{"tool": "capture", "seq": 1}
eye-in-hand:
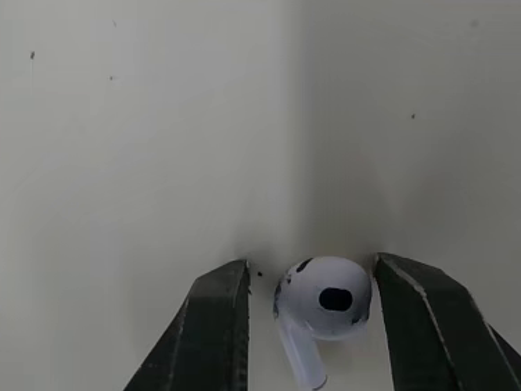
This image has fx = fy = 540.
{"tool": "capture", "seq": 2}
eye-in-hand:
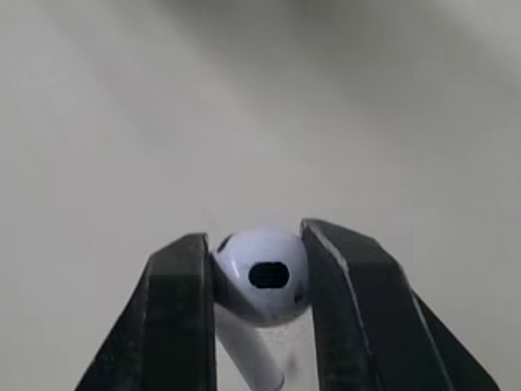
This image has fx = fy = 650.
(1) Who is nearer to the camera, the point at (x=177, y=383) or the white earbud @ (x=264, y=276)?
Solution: point at (x=177, y=383)
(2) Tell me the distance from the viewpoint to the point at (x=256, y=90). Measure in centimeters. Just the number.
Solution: 20.7
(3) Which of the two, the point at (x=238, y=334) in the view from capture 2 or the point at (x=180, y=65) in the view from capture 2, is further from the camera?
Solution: point at (x=180, y=65) in the view from capture 2
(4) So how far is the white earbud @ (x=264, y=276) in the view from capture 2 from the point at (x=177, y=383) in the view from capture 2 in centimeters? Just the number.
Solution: 3.1
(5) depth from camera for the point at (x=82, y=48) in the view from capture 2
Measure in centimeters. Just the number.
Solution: 21.7
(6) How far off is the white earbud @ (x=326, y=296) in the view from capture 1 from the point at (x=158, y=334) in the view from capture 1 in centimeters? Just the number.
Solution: 3.6
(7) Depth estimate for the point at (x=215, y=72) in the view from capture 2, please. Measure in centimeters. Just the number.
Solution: 21.0
